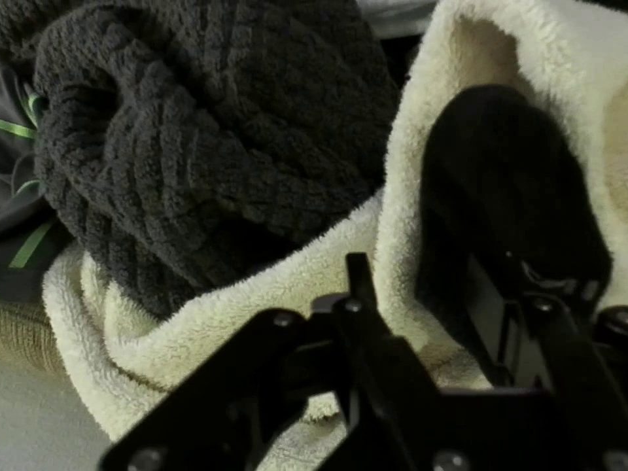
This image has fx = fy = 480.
### Could you work out the distance between the dark grey knit @ <193, 131> and point <443, 368>?
6.8 inches.

### If I drew a straight line from point <356, 174> to point <555, 351>, how long would it be?
6.1 inches.

### How far from the camera would you say the dark grey knit @ <193, 131> is?
8.4 inches.

### Find the real distance, not the image one, between point <263, 186> and point <284, 451>.
5.0 inches.

### Work out how far point <443, 368> is from the camera's viewpoint.
9.9 inches.

### How do point <555, 351> and point <263, 186> compare, which is closer to the camera?
Point <555, 351>.

### what depth is point <356, 174> at
9.5 inches.

### What is the true 3D distance from point <21, 234> to point <323, 108>?
7.5 inches.

